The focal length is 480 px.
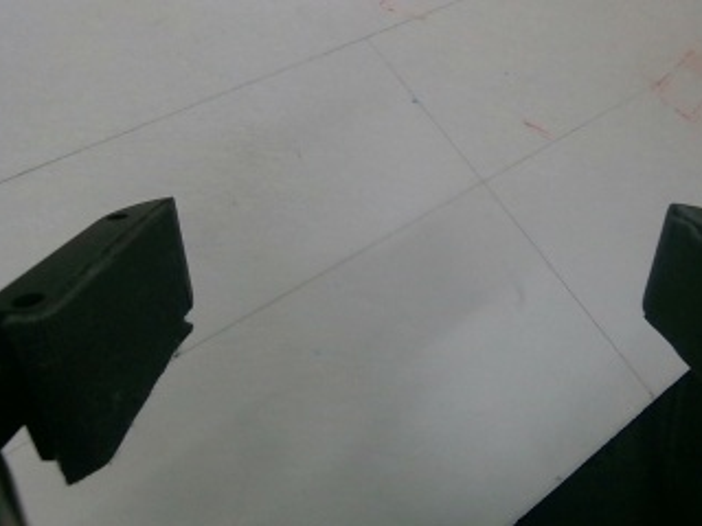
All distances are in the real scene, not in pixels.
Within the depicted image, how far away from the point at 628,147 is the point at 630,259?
0.193 feet

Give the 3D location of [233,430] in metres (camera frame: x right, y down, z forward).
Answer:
(-0.038, 0.054, 0.157)

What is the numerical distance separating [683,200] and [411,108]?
0.131m

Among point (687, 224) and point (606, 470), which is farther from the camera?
point (606, 470)

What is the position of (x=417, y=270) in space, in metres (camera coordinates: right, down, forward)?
(0.026, 0.003, 0.183)

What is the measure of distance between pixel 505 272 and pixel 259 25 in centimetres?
15.9

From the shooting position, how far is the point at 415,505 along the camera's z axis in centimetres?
15.1

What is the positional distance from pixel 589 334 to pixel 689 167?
10.5 centimetres

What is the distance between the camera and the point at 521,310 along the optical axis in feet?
0.589

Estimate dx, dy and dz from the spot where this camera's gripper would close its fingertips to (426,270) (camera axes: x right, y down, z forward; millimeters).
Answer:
(16, 8, 76)

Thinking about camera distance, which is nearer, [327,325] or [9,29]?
[327,325]

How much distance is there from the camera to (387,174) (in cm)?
19.9

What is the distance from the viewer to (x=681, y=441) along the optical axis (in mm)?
161

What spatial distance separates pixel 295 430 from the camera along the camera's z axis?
158mm

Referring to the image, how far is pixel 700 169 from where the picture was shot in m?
0.212

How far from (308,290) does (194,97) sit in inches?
3.92

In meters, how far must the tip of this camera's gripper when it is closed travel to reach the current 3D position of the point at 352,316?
0.073

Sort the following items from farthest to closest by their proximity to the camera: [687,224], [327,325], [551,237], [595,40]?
[595,40] > [551,237] > [327,325] > [687,224]

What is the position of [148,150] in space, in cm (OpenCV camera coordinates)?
(-8.0, -4.5, 19.5)

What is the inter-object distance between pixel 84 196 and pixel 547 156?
191 millimetres

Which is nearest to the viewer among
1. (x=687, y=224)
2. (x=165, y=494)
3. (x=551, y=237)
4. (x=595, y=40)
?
(x=687, y=224)

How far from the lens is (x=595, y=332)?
178mm

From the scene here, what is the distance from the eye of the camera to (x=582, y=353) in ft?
0.571

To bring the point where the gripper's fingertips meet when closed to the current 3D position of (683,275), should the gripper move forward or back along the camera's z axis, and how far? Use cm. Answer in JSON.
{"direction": "back", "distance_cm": 3.4}

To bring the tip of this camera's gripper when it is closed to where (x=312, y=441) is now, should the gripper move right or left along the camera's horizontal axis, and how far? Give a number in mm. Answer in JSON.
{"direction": "left", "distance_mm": 26}

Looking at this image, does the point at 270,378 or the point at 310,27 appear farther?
the point at 310,27

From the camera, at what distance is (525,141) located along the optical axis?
211mm
